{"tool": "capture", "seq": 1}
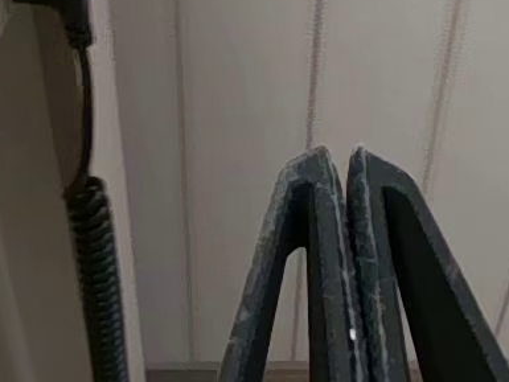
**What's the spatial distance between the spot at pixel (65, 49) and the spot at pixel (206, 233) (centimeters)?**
40.8 centimeters

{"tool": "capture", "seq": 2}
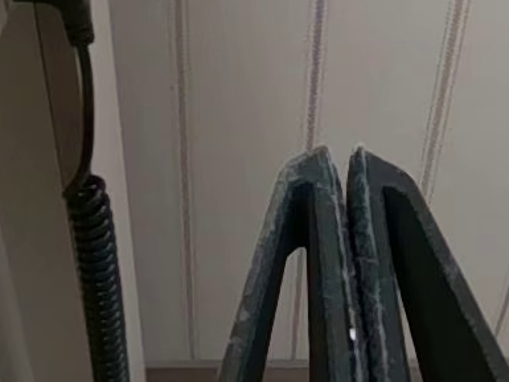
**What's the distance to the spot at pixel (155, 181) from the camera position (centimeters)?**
82.0 centimeters

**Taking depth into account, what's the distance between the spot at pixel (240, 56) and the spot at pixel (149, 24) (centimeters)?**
8.0 centimeters

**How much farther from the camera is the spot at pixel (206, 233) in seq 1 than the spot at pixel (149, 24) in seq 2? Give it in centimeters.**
15.9 centimeters

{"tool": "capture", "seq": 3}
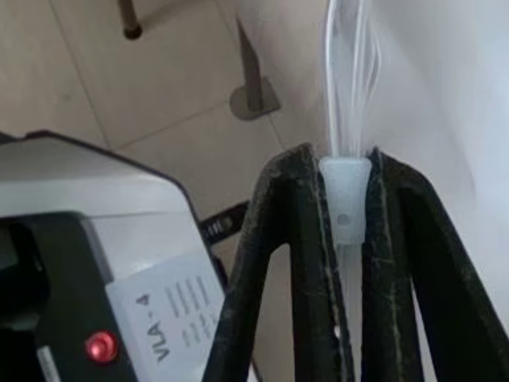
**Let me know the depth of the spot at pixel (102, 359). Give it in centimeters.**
76.6 centimeters

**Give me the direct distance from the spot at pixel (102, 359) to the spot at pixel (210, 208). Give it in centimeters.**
34.4 centimeters

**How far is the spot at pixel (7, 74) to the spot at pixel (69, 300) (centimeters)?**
47.3 centimeters

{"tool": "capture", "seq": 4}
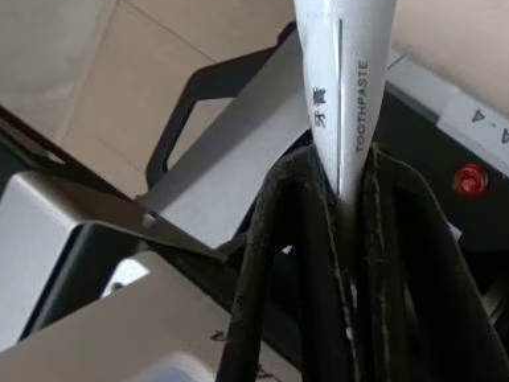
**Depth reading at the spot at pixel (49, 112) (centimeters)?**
135.5 centimeters

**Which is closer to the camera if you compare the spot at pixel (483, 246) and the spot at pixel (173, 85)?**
the spot at pixel (483, 246)

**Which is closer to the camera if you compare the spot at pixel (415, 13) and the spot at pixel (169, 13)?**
the spot at pixel (415, 13)

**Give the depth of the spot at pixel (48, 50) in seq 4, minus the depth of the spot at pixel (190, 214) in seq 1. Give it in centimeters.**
47.6 centimeters

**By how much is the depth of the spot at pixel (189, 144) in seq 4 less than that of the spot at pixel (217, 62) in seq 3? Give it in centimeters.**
24.6 centimeters

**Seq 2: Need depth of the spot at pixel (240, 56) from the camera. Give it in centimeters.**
72.7 centimeters

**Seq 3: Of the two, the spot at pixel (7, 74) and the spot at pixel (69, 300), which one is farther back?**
the spot at pixel (7, 74)

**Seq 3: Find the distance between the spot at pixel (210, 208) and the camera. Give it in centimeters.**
107.4 centimeters

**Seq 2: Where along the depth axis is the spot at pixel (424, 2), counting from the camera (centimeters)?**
69.3 centimeters

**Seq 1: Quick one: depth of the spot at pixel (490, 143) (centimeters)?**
79.0 centimeters

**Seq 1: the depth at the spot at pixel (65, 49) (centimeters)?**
48.0 centimeters

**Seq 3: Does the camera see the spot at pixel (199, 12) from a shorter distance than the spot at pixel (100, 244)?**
no

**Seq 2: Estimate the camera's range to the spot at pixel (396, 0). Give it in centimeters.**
69.2 centimeters

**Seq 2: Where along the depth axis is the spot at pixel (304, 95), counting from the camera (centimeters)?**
75.4 centimeters

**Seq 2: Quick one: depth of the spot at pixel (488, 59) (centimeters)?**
73.0 centimeters

